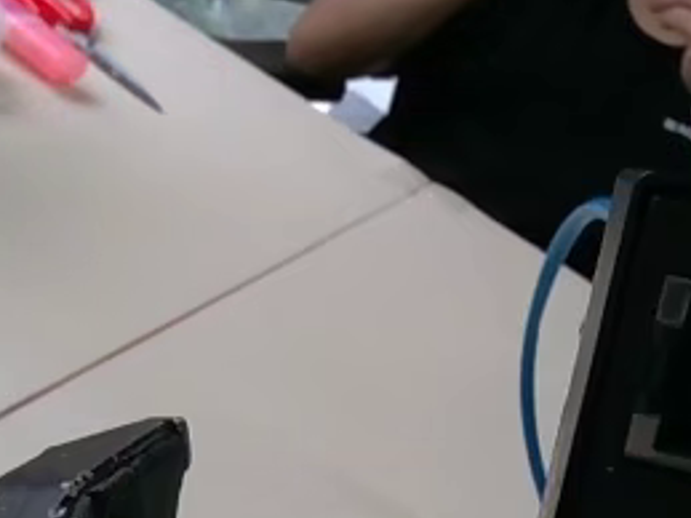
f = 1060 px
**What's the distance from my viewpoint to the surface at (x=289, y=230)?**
around 549 mm

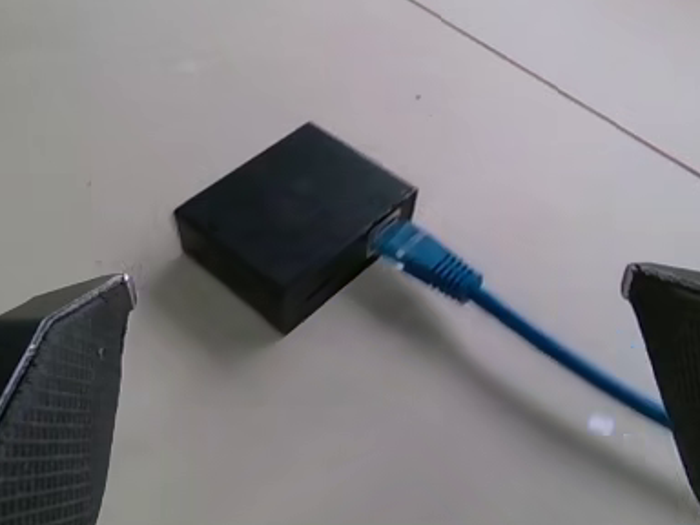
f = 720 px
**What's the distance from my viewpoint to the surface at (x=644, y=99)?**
around 275 mm

